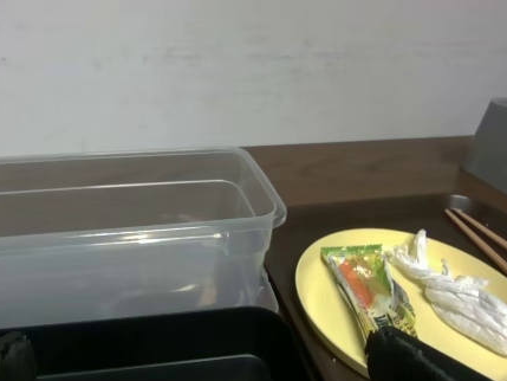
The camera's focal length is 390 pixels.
Q1. If the hand sits mid-frame, which side of it, left or right, has less room to spare because of the white tissue near (474, 312)?
A1. right

Q2. Which direction of camera yaw, left or right, would bring the white tissue near (474, 312) closer to the middle of the image?
A2. right

